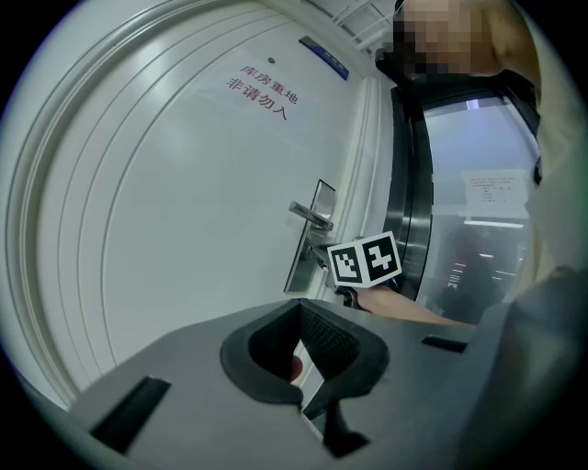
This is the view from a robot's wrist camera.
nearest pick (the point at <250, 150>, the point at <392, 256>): the point at <392, 256>
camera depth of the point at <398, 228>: 50.7 cm
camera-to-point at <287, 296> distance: 36.1 cm
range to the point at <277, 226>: 33.0 cm
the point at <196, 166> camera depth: 22.6 cm
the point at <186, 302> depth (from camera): 23.2 cm
